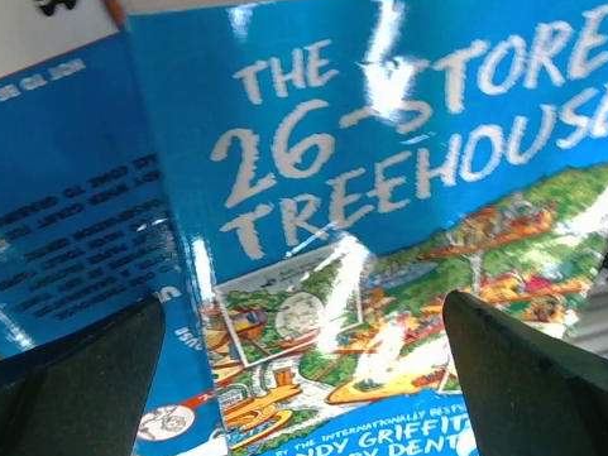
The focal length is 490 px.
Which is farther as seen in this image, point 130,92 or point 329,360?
point 329,360

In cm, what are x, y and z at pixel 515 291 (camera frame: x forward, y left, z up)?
(16.1, -7.0, -2.1)

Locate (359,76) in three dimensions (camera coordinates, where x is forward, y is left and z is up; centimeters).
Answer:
(9.6, -1.1, 2.9)

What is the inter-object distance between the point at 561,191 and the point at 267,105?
0.307 ft

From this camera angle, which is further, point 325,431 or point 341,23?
point 325,431

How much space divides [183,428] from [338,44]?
16.3 cm

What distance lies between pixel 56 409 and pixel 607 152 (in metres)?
0.147

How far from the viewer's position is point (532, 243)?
5.90 inches

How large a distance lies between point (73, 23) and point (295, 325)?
91 millimetres

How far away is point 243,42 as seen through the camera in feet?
0.275

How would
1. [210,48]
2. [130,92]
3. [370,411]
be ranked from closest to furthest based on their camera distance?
[210,48]
[130,92]
[370,411]

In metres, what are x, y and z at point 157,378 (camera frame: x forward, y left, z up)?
(0.169, 0.051, -0.052)

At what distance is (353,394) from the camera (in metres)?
0.176

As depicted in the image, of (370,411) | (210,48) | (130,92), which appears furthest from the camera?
(370,411)

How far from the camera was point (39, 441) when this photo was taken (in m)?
0.083

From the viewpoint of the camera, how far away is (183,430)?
0.195 m

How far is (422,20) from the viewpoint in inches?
3.69

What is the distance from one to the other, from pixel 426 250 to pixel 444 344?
0.050 metres

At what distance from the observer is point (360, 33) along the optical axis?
0.090 m

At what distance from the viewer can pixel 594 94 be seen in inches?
4.73

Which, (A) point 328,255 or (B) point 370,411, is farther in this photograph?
(B) point 370,411

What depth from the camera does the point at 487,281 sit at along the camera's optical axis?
0.155 metres

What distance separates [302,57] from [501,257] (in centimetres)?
9.4
